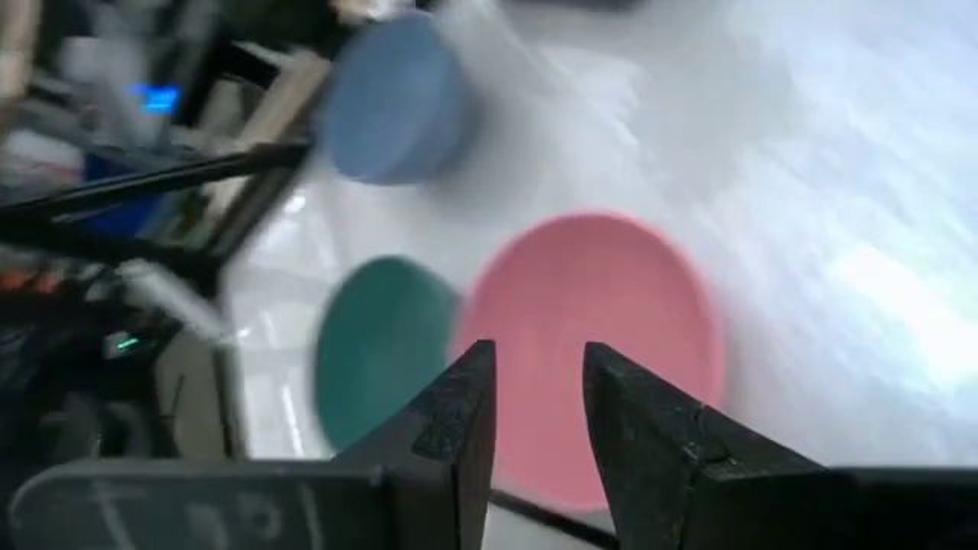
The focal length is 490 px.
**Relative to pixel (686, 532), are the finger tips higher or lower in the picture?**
higher

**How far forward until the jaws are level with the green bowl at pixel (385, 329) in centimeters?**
26.6

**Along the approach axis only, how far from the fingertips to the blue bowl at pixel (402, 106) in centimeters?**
39.2

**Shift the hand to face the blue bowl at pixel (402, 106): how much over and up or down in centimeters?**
left by 9.6; up by 4.5

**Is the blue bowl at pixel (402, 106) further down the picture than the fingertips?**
no

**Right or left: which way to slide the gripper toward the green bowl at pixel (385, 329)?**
left

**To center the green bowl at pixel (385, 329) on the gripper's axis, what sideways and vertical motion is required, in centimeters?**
left by 9.8; down by 12.4

